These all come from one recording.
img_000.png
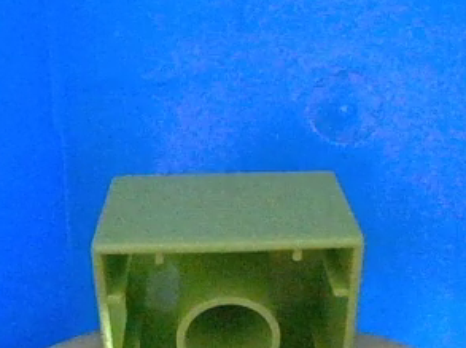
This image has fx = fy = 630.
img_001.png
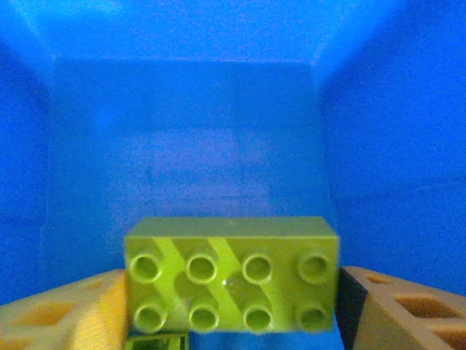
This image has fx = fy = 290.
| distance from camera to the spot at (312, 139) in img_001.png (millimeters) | 149 |
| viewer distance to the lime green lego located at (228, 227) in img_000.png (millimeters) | 80 |
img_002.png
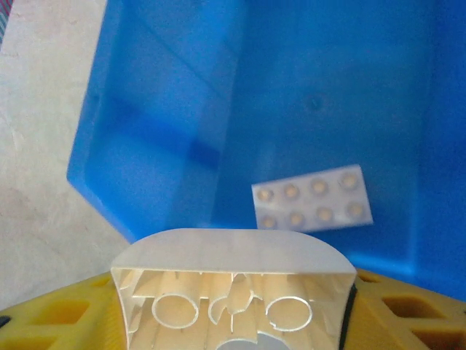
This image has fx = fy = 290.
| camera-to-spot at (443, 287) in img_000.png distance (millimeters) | 132 |
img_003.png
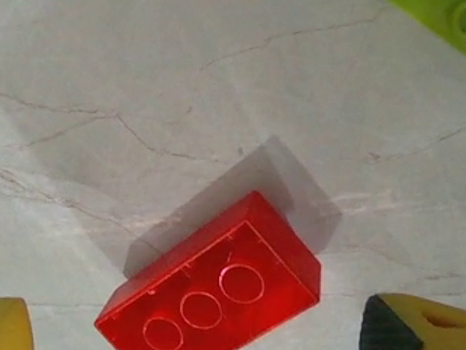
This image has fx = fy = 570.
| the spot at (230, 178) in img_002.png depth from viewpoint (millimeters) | 207 |
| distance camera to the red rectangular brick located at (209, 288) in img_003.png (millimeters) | 170 |
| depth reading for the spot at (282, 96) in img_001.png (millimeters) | 151 |
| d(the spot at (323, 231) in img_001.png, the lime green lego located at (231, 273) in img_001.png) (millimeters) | 31 |
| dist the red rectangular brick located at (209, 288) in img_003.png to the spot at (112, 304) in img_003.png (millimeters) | 34 |
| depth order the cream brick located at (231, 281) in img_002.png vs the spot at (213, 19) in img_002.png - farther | spot at (213, 19) in img_002.png |
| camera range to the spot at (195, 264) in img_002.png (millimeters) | 76 |
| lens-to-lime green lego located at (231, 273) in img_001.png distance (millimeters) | 85 |
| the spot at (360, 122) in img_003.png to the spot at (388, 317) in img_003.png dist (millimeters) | 88 |
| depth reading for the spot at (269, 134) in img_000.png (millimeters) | 131 |
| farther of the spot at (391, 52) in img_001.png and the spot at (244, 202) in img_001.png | spot at (244, 202) in img_001.png |
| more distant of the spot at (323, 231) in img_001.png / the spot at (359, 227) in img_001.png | spot at (359, 227) in img_001.png |
